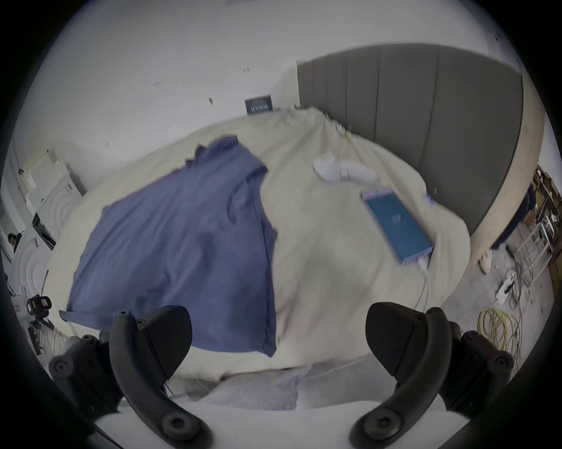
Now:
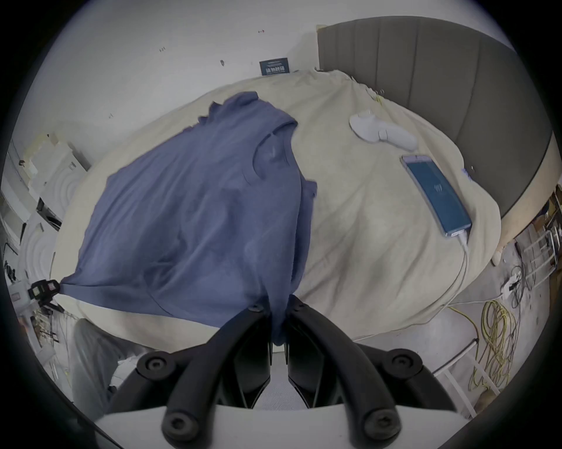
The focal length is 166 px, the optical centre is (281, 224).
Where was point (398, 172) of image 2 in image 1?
[355, 209]
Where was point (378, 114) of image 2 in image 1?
[344, 152]
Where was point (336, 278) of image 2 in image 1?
[288, 309]
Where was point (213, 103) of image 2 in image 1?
[199, 146]
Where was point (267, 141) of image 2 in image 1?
[240, 188]
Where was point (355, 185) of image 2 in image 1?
[311, 226]
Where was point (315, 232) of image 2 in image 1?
[272, 270]
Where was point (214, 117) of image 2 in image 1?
[199, 160]
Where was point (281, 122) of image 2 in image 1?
[253, 169]
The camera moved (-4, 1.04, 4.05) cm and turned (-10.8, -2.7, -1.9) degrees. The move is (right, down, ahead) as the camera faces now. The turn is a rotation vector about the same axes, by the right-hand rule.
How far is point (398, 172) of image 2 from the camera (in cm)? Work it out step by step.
Same point in image 1: (355, 209)
Lens distortion: too large to triangulate
Depth: about 20.3 cm
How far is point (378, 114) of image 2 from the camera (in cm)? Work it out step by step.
Same point in image 1: (344, 152)
Lens distortion: too large to triangulate
Depth: about 27.9 cm
